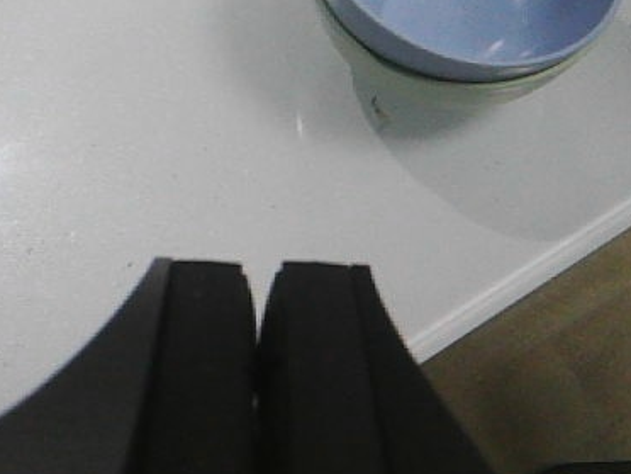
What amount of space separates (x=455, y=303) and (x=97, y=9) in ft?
0.72

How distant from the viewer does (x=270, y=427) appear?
0.09 meters

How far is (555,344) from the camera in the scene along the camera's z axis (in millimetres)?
1074

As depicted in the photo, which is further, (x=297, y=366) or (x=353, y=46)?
(x=353, y=46)

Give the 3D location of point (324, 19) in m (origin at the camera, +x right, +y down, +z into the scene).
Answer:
(0.004, -0.090, 0.338)

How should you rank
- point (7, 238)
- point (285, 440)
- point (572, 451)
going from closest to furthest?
point (285, 440) < point (7, 238) < point (572, 451)

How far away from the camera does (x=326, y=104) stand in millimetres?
384

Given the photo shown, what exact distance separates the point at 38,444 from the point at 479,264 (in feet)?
0.98

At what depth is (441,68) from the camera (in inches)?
12.44

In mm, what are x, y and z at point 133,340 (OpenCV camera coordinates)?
(-20, 11, 93)

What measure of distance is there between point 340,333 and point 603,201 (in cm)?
30.0

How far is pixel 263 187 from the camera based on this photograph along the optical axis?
36.8 centimetres

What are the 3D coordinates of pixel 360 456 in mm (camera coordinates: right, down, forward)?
(4, 20, 80)

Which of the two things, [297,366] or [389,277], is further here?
[389,277]

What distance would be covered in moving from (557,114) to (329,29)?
11.8 centimetres

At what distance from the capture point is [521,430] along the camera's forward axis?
1037mm

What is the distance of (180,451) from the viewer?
0.261 feet

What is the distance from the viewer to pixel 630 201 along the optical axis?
1.225 ft

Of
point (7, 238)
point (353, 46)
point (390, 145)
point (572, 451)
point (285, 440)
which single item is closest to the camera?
point (285, 440)

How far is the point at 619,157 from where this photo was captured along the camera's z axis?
0.38 meters

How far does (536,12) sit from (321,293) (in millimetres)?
311

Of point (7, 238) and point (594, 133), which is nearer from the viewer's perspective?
point (7, 238)
